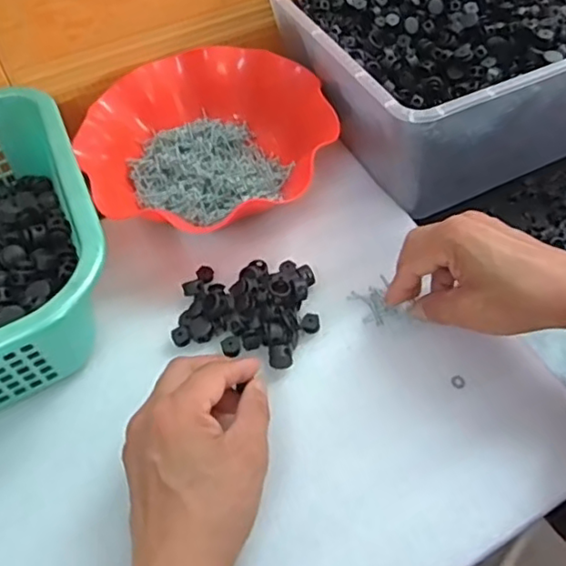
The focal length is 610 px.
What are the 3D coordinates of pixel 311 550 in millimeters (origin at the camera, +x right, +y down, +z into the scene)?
(18, 146, 390)

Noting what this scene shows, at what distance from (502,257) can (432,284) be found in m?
0.092

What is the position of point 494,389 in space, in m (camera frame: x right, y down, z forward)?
(0.145, 0.066, 0.430)

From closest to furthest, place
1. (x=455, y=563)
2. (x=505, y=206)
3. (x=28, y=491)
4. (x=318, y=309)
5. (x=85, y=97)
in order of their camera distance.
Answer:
(x=455, y=563), (x=28, y=491), (x=318, y=309), (x=505, y=206), (x=85, y=97)

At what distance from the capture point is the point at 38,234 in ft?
1.507

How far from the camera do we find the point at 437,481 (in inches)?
15.87

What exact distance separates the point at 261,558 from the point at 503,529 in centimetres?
14.0

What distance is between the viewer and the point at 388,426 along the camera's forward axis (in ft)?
1.401

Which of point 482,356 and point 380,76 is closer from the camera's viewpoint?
point 482,356

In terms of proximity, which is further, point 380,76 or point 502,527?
point 380,76

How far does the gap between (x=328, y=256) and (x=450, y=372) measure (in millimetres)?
136

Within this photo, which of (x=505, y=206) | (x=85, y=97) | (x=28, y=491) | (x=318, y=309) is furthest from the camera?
(x=85, y=97)

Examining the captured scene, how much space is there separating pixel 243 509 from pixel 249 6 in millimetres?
479

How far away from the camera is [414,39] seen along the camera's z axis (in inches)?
21.73

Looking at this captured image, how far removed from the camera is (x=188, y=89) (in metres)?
0.597

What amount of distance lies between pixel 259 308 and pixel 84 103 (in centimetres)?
31.3

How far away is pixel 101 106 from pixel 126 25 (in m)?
0.089

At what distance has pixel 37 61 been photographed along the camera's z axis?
22.06 inches

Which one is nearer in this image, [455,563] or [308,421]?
[455,563]

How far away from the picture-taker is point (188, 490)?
0.351 metres

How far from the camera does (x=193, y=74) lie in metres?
0.593

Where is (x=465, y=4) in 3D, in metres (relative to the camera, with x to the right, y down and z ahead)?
(0.180, -0.276, 0.545)

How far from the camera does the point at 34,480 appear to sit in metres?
0.429
